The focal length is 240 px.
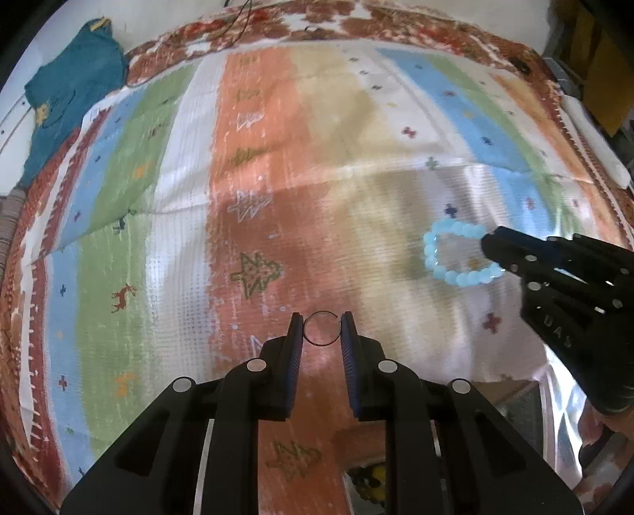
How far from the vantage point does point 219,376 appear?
153 mm

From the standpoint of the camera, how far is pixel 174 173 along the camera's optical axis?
0.221 m

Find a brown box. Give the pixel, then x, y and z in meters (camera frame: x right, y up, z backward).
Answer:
(511, 390), at (0.171, -0.116, -0.145)

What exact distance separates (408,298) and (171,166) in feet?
0.918

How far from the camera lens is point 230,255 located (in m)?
0.192

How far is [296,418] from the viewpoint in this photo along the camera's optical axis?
147mm

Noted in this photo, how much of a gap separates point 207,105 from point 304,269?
0.280 meters

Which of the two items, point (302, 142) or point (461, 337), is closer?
point (461, 337)

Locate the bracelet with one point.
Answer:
(432, 259)

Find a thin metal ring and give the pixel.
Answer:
(322, 344)

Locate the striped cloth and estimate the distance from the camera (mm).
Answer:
(262,166), 226 mm

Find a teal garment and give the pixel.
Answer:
(75, 90)

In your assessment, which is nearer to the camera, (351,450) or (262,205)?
(351,450)

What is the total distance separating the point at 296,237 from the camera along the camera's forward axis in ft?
0.663

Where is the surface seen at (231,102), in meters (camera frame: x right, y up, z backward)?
(-0.125, 0.220, -0.268)

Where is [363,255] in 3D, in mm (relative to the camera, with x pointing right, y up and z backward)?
(35, 5, -197)

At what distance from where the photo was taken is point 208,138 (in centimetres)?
24.2

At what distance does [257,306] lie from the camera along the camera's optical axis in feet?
0.582

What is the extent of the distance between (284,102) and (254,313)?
0.265 m

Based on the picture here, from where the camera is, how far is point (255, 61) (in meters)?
0.318

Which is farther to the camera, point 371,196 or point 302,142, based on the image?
point 302,142

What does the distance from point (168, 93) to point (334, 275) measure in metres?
0.429
